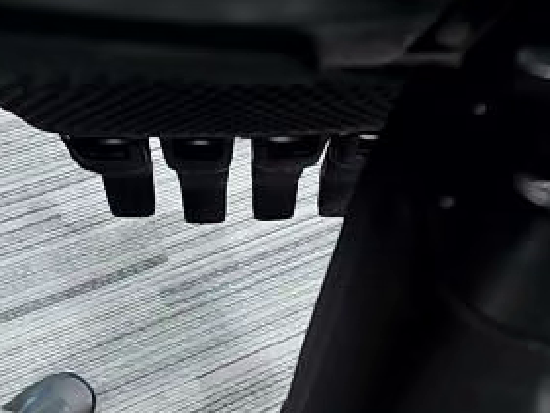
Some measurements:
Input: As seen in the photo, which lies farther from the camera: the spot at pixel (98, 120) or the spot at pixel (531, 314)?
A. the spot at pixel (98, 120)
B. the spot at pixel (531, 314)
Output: A.
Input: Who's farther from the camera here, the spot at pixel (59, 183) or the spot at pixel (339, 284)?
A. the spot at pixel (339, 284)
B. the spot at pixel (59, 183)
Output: B.
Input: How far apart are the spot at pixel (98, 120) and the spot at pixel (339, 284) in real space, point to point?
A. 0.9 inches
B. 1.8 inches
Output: B.
